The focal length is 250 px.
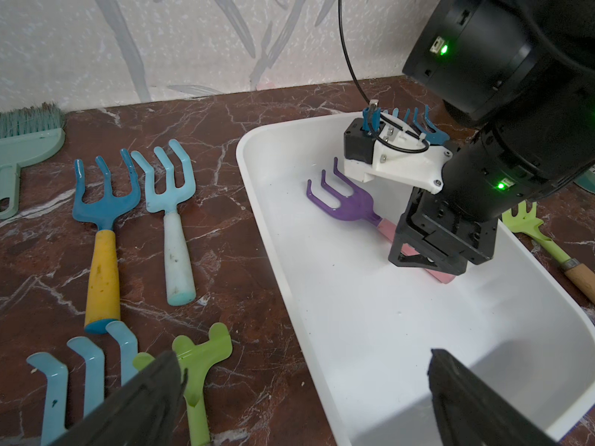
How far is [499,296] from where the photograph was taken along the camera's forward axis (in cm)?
27.4

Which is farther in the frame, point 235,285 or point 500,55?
point 235,285

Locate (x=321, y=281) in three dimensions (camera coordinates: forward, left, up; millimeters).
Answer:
(282, -28, -62)

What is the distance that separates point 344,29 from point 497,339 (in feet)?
1.867

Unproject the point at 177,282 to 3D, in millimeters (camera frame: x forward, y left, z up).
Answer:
(244, 116, -54)

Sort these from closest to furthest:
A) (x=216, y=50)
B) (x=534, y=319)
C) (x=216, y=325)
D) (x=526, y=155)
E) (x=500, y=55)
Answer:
(x=500, y=55)
(x=526, y=155)
(x=216, y=325)
(x=534, y=319)
(x=216, y=50)

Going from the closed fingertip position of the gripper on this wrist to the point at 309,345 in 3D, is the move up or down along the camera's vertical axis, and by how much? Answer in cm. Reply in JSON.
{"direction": "down", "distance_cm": 3.2}

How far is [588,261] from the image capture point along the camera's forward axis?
1.131 feet

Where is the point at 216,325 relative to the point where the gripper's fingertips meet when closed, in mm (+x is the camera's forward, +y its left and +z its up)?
(127, 73, -34)

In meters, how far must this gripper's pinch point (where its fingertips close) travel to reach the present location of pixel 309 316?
0.169

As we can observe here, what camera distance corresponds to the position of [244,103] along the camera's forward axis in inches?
18.32

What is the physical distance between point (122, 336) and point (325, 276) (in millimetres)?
201

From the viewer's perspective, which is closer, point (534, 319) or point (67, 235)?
point (534, 319)

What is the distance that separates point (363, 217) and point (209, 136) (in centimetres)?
26.9

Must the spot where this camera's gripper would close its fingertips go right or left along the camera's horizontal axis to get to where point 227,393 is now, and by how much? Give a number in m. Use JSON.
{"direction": "left", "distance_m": 0.064}

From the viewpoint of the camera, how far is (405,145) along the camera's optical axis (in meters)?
0.215

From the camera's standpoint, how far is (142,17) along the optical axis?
0.385 m

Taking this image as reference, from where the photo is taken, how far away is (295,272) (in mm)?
284

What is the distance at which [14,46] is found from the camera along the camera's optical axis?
1.167 feet

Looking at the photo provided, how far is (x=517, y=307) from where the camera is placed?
25.9cm

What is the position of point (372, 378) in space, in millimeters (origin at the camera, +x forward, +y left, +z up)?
(234, -71, -137)

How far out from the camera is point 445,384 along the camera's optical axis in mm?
82

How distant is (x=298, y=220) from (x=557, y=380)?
28.1 cm

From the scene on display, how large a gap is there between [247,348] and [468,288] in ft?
0.855

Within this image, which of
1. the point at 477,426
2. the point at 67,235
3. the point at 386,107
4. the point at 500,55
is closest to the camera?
the point at 477,426

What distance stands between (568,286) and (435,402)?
381mm

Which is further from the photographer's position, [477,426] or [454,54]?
[454,54]
